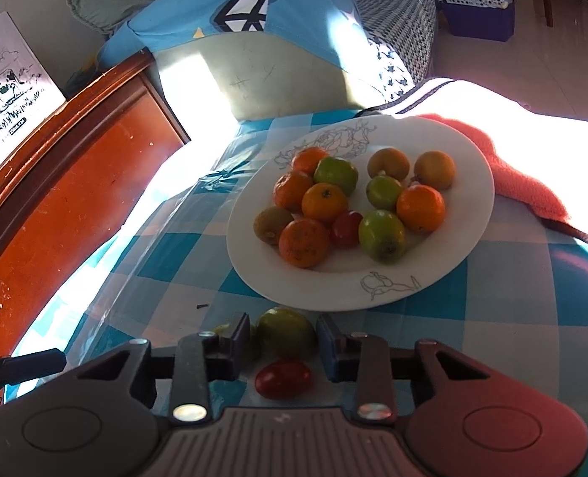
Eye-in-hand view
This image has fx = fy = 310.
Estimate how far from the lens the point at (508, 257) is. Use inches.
About 6.1 inches from the camera.
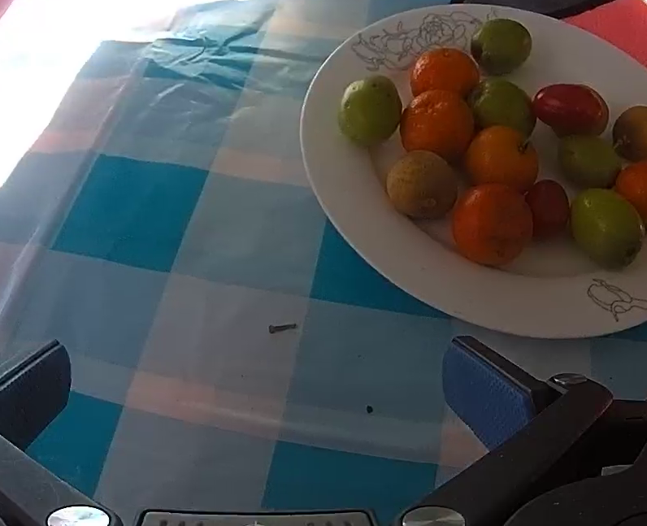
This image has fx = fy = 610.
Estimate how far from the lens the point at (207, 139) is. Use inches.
About 10.9 inches from the camera.
